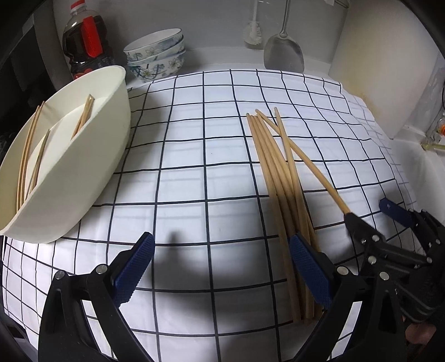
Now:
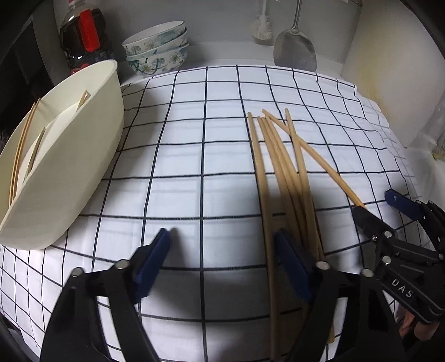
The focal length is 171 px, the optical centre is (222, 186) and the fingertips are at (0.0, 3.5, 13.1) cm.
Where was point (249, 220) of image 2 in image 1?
[247, 200]
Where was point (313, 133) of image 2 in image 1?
[300, 128]
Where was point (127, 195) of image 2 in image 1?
[138, 184]
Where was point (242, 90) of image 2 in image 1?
[236, 92]
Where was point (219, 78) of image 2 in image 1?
[215, 81]
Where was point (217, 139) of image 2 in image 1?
[216, 136]
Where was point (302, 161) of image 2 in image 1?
[290, 152]
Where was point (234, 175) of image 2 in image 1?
[232, 164]
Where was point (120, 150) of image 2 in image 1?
[128, 147]
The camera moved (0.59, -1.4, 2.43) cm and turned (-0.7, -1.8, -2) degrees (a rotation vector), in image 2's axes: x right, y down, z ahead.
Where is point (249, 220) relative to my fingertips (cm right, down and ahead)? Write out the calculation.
Match in image 1: (247, 200)
Lens distortion: small
Corrected for the turn = (247, 200) rotated by (0.7, 1.8, 2) degrees = (252, 199)
Disparity in y = 199 - 220 = -21 px
Pixels from centre = 199 - 186 = 13 px
Depth = (focal length * move down - pixels from centre * move ahead) / disparity = (171 * (-1.4) - 13 * 2.43) / (-21) = (-239.4 - 31.59) / (-21) = -270.99 / (-21) = 12.9 cm
Right of the camera = (x - centre x) * depth / focal length = (249 - 222) * 12.9 / 171 = 2.0 cm
Down from the camera = (y - centre y) * depth / focal length = (220 - 186) * 12.9 / 171 = 2.6 cm
From the fingertips = (right, down, depth) - fingertips = (2.0, 2.6, 12.9) - (0.0, 3.5, 13.1) = (2.0, -0.9, -0.2) cm
Would the fingertips close on that exact spot? maybe
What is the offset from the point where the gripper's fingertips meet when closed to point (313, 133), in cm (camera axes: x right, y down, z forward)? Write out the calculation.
Match in image 1: (300, 128)
Lens distortion: too large to triangulate
Estimated depth ≈ 17.8 cm
Right of the camera ≈ 10.9 cm
Down from the camera ≈ -6.3 cm
From the fingertips = (right, down, depth) - fingertips = (10.9, -6.3, 17.8) - (0.0, 3.5, 13.1) = (10.9, -9.8, 4.7) cm
Would the fingertips close on that exact spot? no
